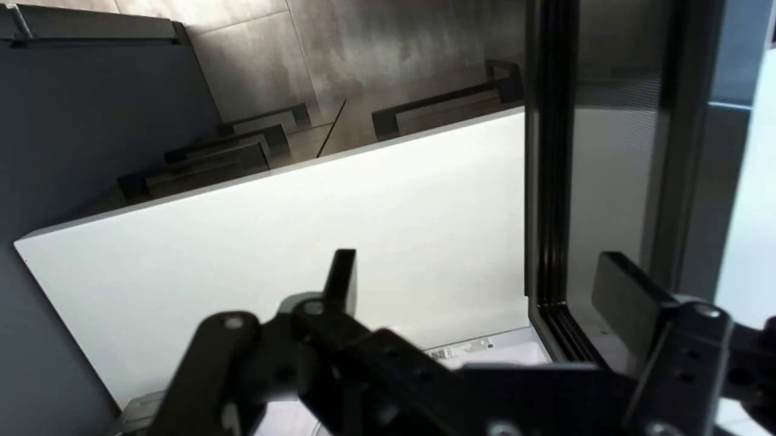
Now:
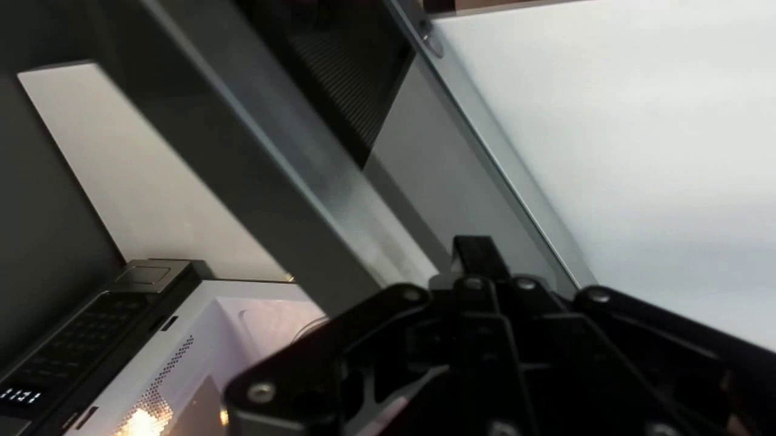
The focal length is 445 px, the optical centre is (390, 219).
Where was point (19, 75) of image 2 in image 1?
[16, 243]
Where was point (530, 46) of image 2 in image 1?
[469, 152]
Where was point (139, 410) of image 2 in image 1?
out of view
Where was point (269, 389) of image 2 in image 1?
on the gripper
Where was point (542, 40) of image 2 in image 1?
[476, 147]
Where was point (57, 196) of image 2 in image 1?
[51, 352]
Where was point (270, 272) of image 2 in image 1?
hidden
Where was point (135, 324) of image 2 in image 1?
out of view
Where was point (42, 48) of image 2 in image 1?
[32, 214]
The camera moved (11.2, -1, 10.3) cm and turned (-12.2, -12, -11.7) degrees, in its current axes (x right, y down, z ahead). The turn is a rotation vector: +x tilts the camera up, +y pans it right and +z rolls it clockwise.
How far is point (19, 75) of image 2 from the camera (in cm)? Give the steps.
Same point in image 1: (16, 243)
Lens distortion: small
Without the rotation = (16, 243) rotated by (12.2, 12, 11.7) degrees = (157, 91)
Parallax in x = 157 − 19 = 138 px
Pixels from centre = 157 − 390 = -233 px
Depth = (focal length × move right − pixels from centre × move ahead) / parallax = (445 × 11.2 − (-233) × 10.3) / 138 = (4984 − (-2399.9)) / 138 = 7383.9 / 138 = 53.5 cm
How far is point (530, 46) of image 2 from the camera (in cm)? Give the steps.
Same point in image 1: (469, 152)
Lens distortion: small
Without the rotation = (469, 152) rotated by (12.2, 12, 11.7) degrees = (602, 73)
Parallax in x = 602 − 530 = 72 px
Pixels from centre = 602 − 390 = 212 px
Depth = (focal length × move right − pixels from centre × move ahead) / parallax = (445 × 11.2 − 212 × 10.3) / 72 = (4984 − 2183.6) / 72 = 2800.4 / 72 = 38.9 cm
